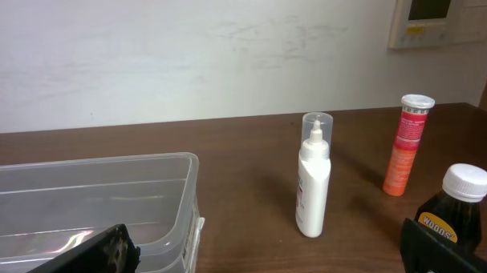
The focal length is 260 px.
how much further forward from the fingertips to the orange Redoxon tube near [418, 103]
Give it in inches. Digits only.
8.5
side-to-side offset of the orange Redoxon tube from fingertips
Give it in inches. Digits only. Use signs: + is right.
+7.3
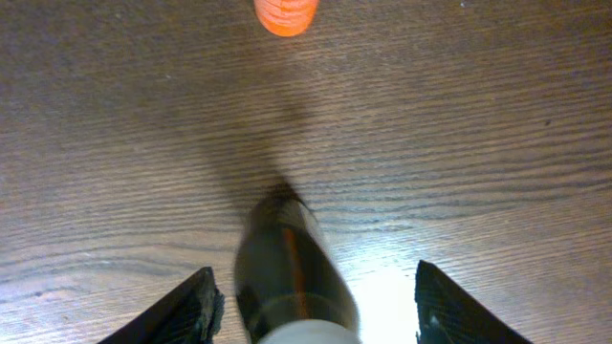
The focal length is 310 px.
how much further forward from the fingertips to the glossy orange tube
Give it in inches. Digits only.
2.5
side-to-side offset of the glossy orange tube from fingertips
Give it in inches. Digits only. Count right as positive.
-0.3
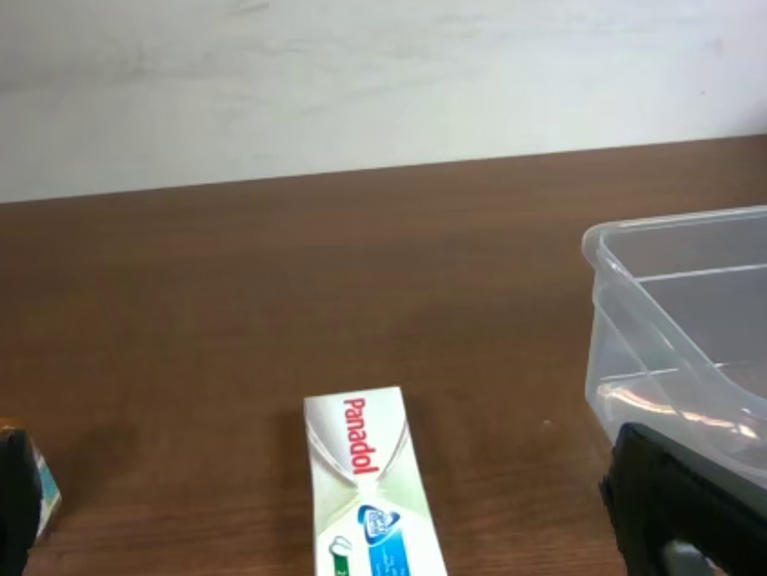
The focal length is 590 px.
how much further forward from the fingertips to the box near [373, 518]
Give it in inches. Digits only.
3.8
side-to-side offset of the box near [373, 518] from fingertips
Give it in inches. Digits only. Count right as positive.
+0.7
